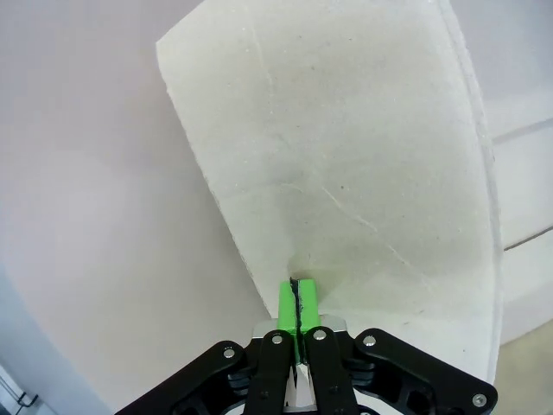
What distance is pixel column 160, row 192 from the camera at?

approx. 21.9 centimeters

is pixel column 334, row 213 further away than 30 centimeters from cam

no

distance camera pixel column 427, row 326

approx. 13.6 centimeters

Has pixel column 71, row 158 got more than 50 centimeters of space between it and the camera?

no

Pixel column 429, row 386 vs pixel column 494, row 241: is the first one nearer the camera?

yes

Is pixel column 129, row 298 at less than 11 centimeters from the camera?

no

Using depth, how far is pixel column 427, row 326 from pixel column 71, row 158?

approx. 27.6 centimeters

